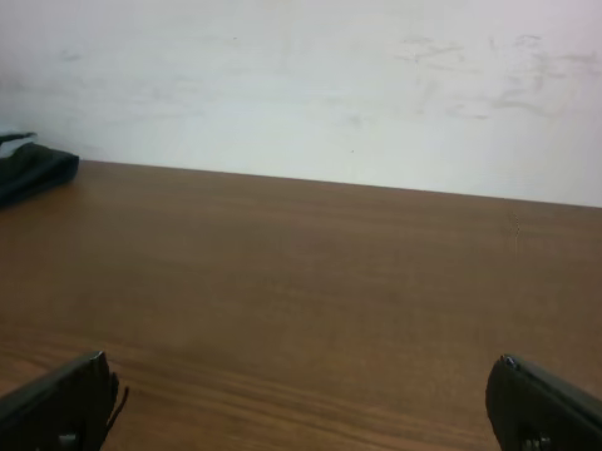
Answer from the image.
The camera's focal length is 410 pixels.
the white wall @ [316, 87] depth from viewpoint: 22.3 inches
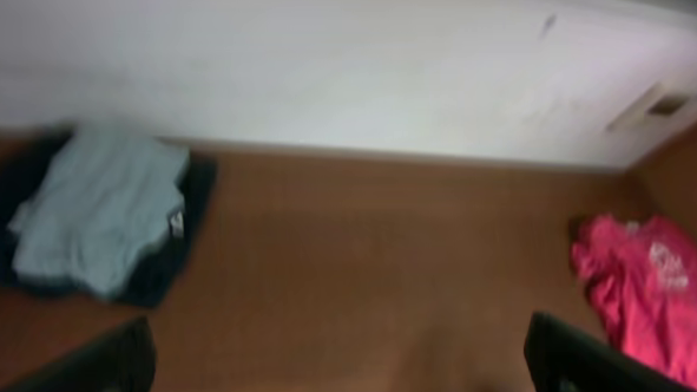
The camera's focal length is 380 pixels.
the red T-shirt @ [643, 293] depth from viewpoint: 29.4 inches
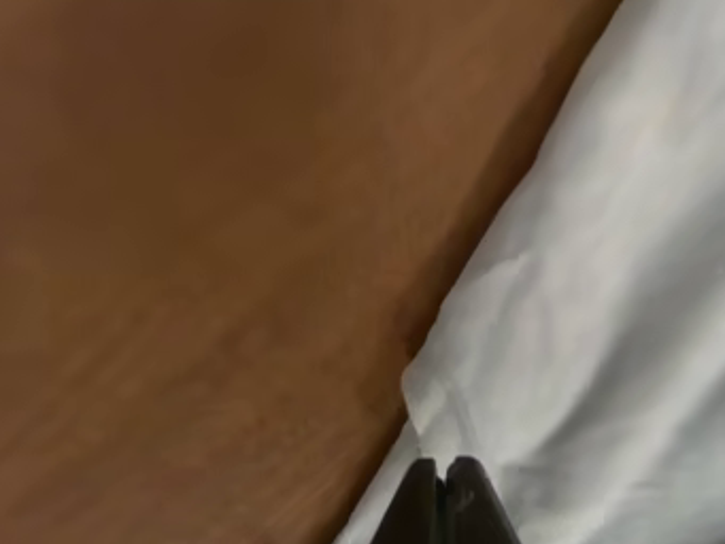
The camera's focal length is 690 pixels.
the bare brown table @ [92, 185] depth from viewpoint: 8.4 inches
